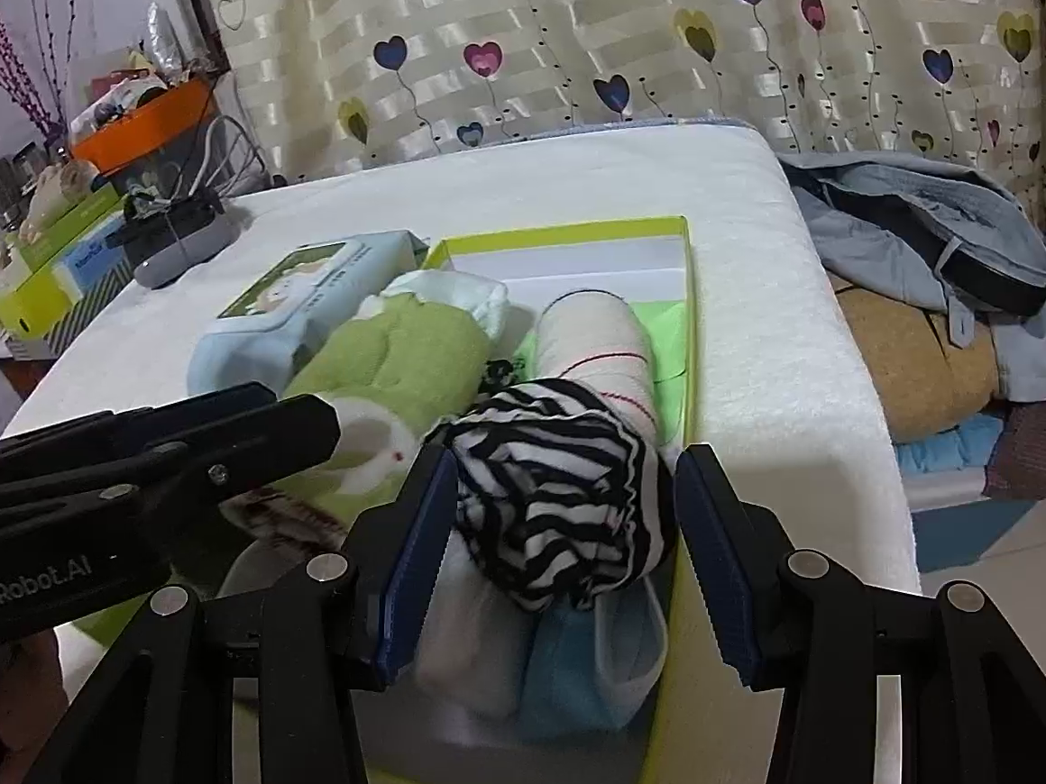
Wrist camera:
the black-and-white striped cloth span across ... 2.3 inches
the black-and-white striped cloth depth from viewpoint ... 5.6 inches
